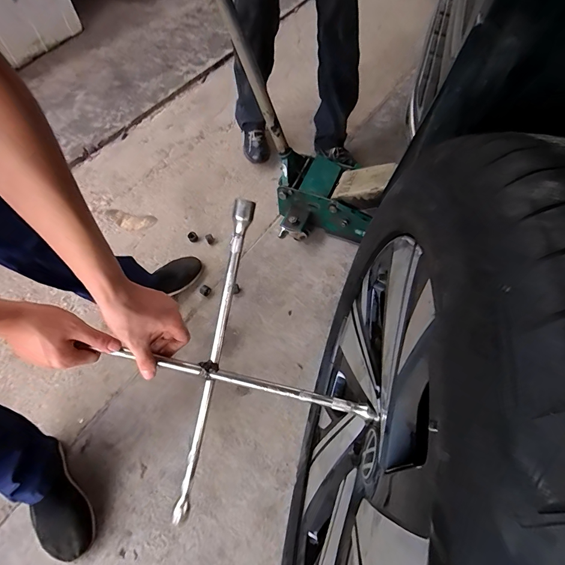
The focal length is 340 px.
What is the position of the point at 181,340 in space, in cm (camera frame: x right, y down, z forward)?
(-14.9, 8.6, 49.4)

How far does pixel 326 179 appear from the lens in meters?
1.014

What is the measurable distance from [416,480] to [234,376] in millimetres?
283

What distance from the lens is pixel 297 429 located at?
80.3 centimetres

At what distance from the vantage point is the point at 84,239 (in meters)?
0.385

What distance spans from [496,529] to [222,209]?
3.704ft

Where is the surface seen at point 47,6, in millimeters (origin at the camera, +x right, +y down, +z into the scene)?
(-1077, -1263, 1572)

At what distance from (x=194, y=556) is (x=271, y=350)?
0.467 meters

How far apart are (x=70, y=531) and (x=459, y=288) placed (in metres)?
0.884

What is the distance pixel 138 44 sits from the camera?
1.666 meters

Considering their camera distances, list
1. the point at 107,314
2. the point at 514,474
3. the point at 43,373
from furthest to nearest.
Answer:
the point at 43,373 > the point at 107,314 > the point at 514,474

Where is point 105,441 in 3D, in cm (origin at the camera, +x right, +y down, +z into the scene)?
(-42.6, 38.3, 80.9)

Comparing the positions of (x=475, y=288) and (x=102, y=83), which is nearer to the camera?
(x=475, y=288)

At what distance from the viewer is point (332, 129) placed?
1131 millimetres

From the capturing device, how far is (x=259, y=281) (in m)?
1.014

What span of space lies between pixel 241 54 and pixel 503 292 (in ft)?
2.779

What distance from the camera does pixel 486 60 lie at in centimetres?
40.1

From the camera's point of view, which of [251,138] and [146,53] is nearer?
[251,138]

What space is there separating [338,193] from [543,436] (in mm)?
917

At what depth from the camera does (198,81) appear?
151.7cm

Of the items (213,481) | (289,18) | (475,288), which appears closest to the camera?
(475,288)

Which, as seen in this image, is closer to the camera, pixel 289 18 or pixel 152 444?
pixel 152 444

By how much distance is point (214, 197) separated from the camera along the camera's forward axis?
119.0 cm
